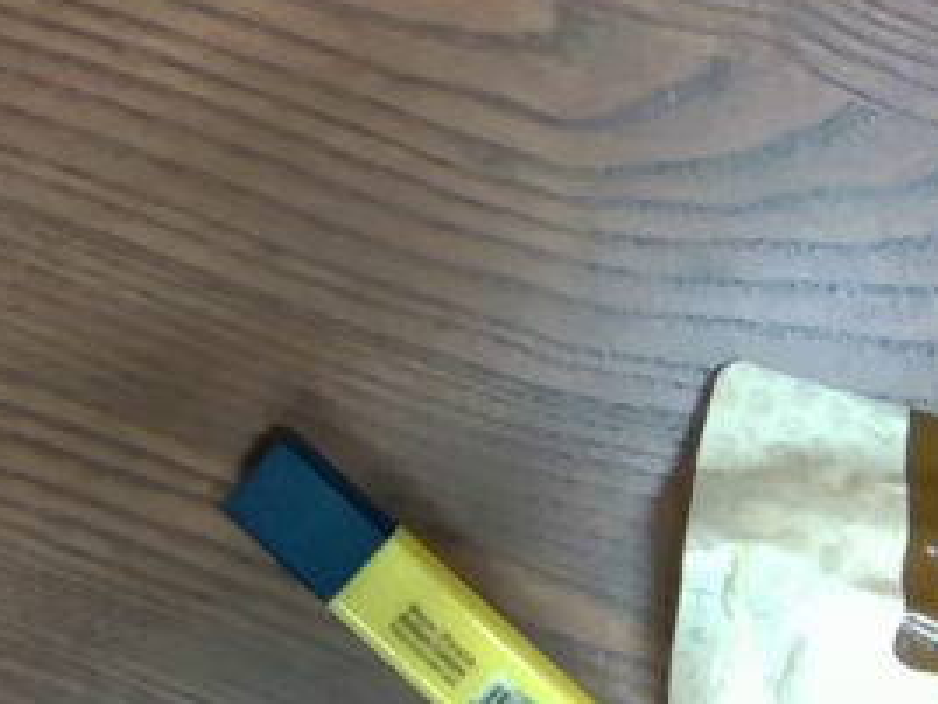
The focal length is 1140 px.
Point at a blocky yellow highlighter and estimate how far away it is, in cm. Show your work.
Location: (320, 527)
Endpoints: (404, 673), (475, 595)
Apparent span = √((475 - 404)² + (673 - 595)²) = 105 px
Physical span ≈ 2.4 cm
Distance = focal length × physical span / apparent span = 1140 × 2.4 / 105 = 26.1 cm
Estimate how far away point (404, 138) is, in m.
0.255
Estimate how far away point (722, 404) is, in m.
0.252
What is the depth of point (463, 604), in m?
0.252
